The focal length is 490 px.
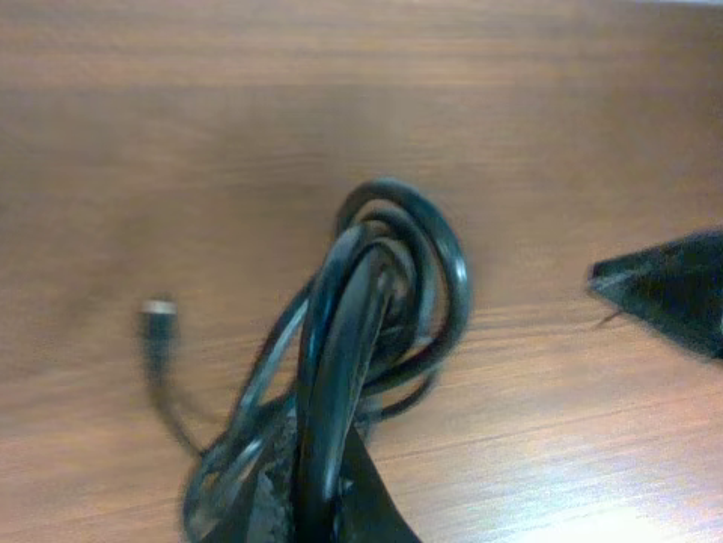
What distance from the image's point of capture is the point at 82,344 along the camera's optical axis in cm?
32.6

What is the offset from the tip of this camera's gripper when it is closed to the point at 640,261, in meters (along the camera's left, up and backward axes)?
(-0.144, 0.039, -0.153)

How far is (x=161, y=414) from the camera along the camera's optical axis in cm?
32.7

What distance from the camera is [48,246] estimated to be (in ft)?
1.121

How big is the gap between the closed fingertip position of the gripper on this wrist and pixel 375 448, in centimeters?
28.5

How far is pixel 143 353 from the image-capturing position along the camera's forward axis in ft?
1.105

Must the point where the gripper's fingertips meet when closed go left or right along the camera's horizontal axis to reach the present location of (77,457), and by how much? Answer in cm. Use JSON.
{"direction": "left", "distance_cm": 17.6}

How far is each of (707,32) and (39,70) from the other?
806 millimetres

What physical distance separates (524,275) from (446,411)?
5.94 inches

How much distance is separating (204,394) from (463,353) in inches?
8.24

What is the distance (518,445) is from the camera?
39.8 cm

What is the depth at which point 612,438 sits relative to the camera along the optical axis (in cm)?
42.6

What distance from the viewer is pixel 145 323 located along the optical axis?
0.344 m

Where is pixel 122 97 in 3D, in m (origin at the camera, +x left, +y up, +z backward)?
(0.205, 0.149, -0.402)

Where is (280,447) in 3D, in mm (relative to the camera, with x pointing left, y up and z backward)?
(13, -29, -79)

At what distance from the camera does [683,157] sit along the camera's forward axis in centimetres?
58.4

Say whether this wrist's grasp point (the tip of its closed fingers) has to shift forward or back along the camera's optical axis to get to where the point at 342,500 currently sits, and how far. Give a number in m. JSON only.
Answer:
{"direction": "back", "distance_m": 0.023}

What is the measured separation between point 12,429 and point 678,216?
636 millimetres

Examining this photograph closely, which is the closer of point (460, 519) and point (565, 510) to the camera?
point (460, 519)

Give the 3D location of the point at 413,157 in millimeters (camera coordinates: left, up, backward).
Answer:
(-48, 108, -470)

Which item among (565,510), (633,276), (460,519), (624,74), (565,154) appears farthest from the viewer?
(624,74)

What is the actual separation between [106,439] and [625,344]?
0.441m

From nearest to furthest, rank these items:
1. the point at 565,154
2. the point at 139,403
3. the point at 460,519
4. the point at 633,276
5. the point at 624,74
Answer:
1. the point at 633,276
2. the point at 139,403
3. the point at 460,519
4. the point at 565,154
5. the point at 624,74

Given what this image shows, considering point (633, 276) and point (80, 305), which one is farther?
point (80, 305)

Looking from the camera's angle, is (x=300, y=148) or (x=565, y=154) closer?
(x=300, y=148)

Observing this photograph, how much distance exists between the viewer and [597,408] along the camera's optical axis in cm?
43.2

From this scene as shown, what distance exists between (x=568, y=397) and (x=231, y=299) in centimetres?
29.4
